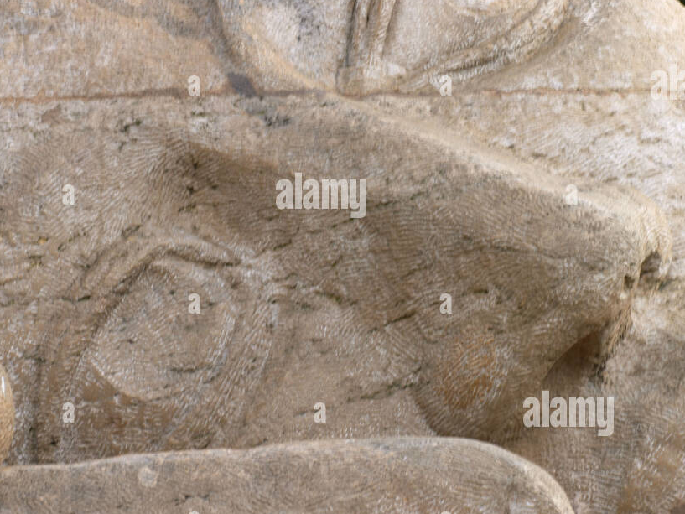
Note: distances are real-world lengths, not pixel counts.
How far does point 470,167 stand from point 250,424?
0.68 metres

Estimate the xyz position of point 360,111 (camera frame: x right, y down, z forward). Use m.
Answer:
(0.04, -0.30, 2.86)

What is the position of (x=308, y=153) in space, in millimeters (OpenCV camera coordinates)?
(-69, -207, 2811)

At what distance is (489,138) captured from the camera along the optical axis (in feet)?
9.74

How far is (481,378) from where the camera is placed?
2858mm

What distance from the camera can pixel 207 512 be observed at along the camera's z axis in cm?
248

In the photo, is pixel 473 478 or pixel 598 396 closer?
pixel 473 478

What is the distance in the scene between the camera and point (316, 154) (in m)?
2.81

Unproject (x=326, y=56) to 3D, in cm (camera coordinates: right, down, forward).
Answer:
(-3, -42, 296)

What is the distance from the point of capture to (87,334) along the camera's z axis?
111 inches

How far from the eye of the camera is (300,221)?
2852mm

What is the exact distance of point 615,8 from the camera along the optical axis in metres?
3.18

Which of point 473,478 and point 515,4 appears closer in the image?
point 473,478

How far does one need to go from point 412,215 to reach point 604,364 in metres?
0.54

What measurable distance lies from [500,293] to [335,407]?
16.1 inches

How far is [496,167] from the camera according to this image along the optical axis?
2.80 metres

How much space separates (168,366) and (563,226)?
2.73ft

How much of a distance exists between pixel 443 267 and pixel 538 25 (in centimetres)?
64

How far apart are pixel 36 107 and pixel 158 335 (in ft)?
1.73

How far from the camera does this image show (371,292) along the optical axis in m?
2.88
